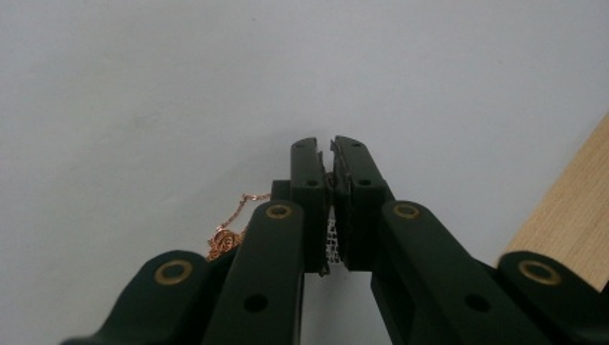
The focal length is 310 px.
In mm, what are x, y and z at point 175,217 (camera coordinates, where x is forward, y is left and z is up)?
(107, 44, -15)

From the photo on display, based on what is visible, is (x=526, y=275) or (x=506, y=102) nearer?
(x=526, y=275)

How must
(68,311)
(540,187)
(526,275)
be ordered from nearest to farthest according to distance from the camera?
(526,275) → (68,311) → (540,187)

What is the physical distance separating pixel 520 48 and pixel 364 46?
72mm

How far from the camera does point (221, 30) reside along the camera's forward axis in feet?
0.402

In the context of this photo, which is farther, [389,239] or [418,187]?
[418,187]

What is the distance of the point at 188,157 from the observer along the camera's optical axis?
11.1cm

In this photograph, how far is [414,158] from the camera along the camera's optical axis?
0.121m

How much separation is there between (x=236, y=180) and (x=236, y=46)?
0.174 ft

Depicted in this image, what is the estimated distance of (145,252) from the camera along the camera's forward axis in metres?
0.103

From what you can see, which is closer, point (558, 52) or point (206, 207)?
point (206, 207)

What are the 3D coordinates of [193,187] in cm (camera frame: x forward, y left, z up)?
(10.9, 3.9, -0.5)

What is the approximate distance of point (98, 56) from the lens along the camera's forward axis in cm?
11.5

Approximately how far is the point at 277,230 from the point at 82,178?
3.14 inches

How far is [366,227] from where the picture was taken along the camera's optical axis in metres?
0.081

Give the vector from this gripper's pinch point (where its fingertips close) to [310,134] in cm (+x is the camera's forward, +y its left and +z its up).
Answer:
(0.6, 0.7, 1.6)

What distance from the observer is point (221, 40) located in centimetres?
12.2

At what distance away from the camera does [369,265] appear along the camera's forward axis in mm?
85

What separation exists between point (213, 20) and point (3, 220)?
0.328ft

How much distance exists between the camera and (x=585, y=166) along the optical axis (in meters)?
0.148

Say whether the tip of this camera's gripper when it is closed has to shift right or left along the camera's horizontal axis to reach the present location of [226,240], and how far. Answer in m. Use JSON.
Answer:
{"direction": "left", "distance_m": 0.037}

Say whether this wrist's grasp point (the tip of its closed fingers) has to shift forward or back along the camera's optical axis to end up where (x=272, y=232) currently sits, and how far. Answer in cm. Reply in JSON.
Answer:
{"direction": "back", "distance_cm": 4.3}

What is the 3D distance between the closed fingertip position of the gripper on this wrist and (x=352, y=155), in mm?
21

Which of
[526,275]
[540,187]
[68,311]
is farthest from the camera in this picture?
[540,187]

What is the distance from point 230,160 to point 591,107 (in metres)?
0.156

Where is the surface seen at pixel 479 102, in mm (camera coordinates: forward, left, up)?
(129, -73, 29)
